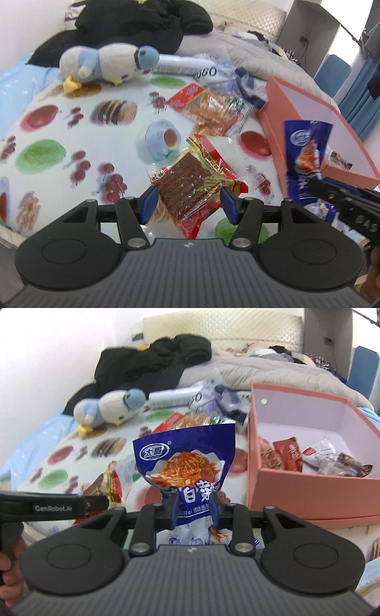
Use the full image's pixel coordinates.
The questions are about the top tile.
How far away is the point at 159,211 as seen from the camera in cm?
22.7

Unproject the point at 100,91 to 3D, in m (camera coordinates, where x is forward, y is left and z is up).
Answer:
(0.394, 0.226, 0.146)

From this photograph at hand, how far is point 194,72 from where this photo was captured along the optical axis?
1.737 ft

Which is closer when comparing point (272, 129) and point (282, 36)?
point (272, 129)

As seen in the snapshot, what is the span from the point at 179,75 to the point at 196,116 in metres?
0.217

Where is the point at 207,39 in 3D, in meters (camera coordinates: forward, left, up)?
(0.645, -0.072, 0.460)

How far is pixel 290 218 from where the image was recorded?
7.2 cm

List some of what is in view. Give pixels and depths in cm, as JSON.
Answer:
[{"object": "food-print cloth", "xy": [71, 133], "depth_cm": 28.1}, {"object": "plush bird", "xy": [104, 64], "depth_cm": 35.2}]

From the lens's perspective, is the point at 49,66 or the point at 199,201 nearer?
the point at 199,201

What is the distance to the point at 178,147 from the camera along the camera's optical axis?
1.064 feet

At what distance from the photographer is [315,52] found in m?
1.423

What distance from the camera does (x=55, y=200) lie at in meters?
0.186

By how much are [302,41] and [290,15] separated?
36.4cm

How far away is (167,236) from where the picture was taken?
8.08 inches

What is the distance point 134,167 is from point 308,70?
2.168 meters

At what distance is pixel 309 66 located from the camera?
5.071 feet

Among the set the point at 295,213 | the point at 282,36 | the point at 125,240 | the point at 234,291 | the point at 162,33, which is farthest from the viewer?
the point at 282,36

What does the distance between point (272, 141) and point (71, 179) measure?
16.12 inches
